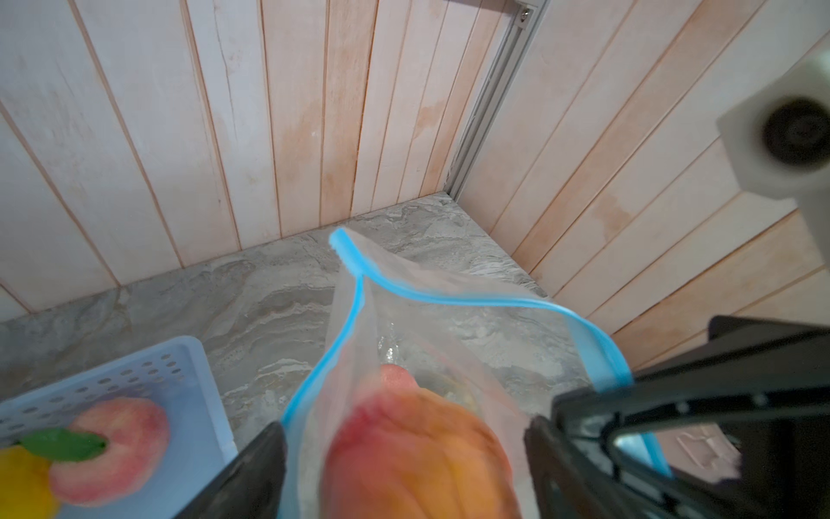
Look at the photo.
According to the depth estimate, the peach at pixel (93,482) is 0.219 m from the camera.
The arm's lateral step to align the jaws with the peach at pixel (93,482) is 0.238 m left.
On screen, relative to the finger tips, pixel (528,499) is lower.
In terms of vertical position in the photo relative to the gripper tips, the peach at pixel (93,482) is further down.
